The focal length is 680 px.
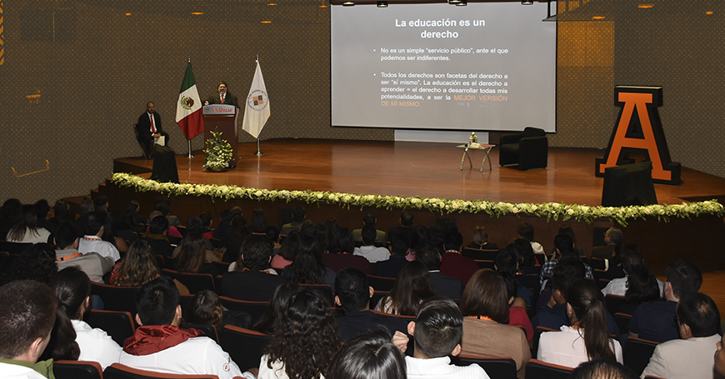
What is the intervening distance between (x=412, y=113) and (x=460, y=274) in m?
8.76

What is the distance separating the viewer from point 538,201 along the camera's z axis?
791cm

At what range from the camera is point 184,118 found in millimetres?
10969

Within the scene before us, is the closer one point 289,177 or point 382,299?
point 382,299

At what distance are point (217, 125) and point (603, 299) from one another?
7.72 metres

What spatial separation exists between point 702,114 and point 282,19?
8611 millimetres

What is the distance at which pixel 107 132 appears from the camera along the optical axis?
38.9 feet

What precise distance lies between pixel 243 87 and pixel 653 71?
8072mm

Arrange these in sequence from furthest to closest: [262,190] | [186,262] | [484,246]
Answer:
[262,190], [484,246], [186,262]

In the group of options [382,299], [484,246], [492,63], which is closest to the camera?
[382,299]

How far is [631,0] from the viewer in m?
10.5

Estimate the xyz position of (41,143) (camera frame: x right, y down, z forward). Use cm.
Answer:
(-510, -73, 1076)

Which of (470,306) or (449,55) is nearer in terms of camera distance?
(470,306)

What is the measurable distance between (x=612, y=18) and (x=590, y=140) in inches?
93.2

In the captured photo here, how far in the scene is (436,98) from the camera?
1335 cm

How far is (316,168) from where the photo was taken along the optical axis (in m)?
10.7

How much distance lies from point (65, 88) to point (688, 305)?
10.4 m

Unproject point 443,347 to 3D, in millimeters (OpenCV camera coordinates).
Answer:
(273, 533, 2277)

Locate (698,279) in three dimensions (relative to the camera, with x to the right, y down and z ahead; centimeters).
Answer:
(185, 49, 372)

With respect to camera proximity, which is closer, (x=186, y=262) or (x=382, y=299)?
(x=382, y=299)

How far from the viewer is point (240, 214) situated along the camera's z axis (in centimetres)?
686

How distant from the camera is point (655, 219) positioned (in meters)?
7.46

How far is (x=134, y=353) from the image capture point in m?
2.64
